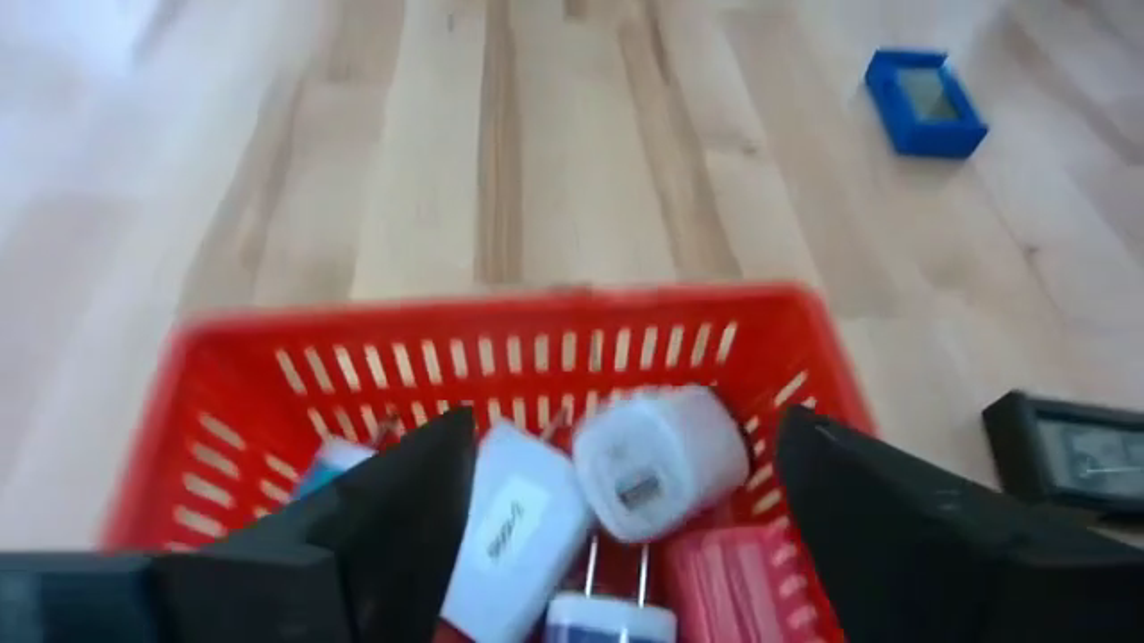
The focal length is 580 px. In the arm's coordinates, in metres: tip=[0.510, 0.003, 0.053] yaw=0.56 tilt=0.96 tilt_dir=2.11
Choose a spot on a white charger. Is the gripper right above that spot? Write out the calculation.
White charger: pixel (660, 463)
Spot straight below the gripper: (618, 478)
Error right in the image ≈ 0.009 m
Error up in the image ≈ 0.001 m
Image right, in the arm's axes = (cos(yaw), sin(yaw)) = (cos(0.56), sin(0.56)) = (0.847, 0.531)
Image up, in the arm's axes = (-sin(yaw), cos(yaw)) = (-0.531, 0.847)
Move = error right × image right + error up × image up = 0.009 × (0.847, 0.531) + 0.001 × (-0.531, 0.847) = (0.007, 0.006) m
Goal = tip + move = (0.510, 0.003) + (0.007, 0.006) = (0.517, 0.009) m
Length of the move = √(0.007² + 0.006²) = 0.009 m
Lined up (within 0.02 m)? 0.009 < 0.02, so yes
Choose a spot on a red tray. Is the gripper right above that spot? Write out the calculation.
Red tray: pixel (538, 359)
Spot straight below the gripper: (618, 478)
Error right in the image ≈ -0.019 m
Error up in the image ≈ 0.033 m
Image right, in the arm's axes = (cos(yaw), sin(yaw)) = (cos(0.56), sin(0.56)) = (0.847, 0.531)
Image up, in the arm's axes = (-sin(yaw), cos(yaw)) = (-0.531, 0.847)
Move = error right × image right + error up × image up = -0.019 × (0.847, 0.531) + 0.033 × (-0.531, 0.847) = (-0.034, 0.018) m
Goal = tip + move = (0.510, 0.003) + (-0.034, 0.018) = (0.476, 0.021) m
Length of the move = √((-0.034)² + 0.018²) = 0.038 m
Lined up (within 0.02 m)? 0.038 ≥ 0.02, so no
